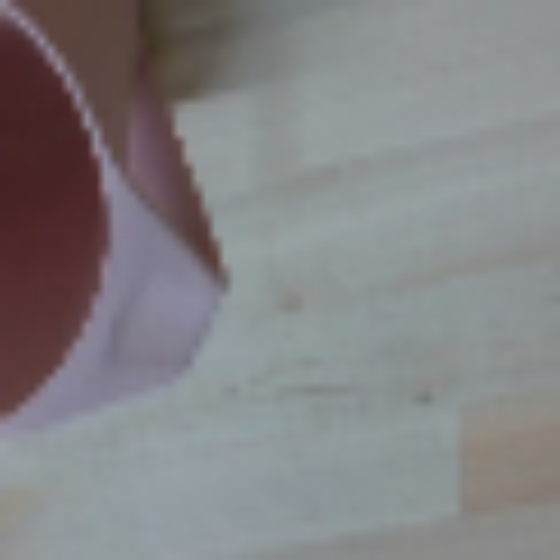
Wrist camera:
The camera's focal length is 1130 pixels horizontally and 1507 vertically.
Compute the depth of the spot at pixel (x=344, y=472) in camera coordinates.
Options: 40 cm | 7 cm | 13 cm | 23 cm

40 cm

How distant is the spot at pixel (x=417, y=188) from the spot at pixel (x=408, y=151)? Round it.

1 cm

What's the camera's distance to the spot at pixel (x=417, y=188)?
Options: 36 cm | 76 cm | 8 cm | 17 cm

36 cm

Guess how far the spot at pixel (x=307, y=472) is from the lens.
Options: 8 cm | 23 cm | 14 cm | 40 cm

40 cm

